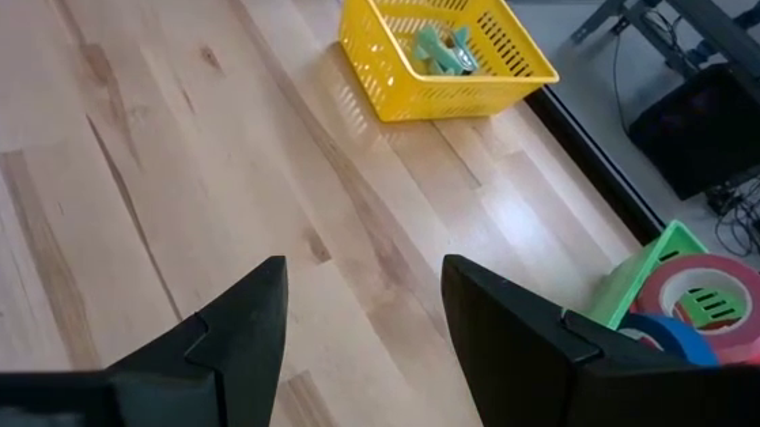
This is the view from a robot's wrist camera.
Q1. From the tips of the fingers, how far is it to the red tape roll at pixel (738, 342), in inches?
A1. 10.1 in.

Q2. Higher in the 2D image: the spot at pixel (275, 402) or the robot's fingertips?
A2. The robot's fingertips.

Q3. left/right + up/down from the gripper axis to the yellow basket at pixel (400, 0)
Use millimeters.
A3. 43 mm to the right; 84 mm up.

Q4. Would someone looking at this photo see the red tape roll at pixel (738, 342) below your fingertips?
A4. Yes.

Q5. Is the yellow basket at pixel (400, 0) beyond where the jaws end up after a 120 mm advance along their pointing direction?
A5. Yes.

